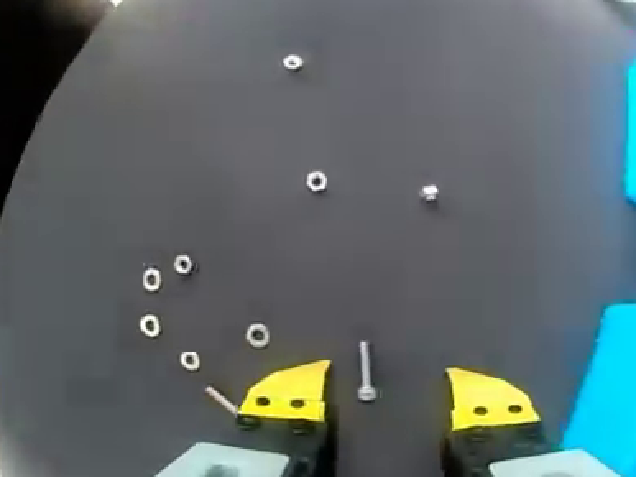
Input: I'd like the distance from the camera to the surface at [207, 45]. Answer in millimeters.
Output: around 164 mm
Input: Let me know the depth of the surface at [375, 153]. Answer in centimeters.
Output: around 15.1 cm
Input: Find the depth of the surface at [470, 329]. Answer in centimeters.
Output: around 14.0 cm
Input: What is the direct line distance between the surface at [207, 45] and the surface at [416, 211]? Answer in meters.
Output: around 0.142 m
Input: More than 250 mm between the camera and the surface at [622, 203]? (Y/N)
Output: N
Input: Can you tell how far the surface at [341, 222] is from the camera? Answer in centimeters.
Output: around 14.9 cm
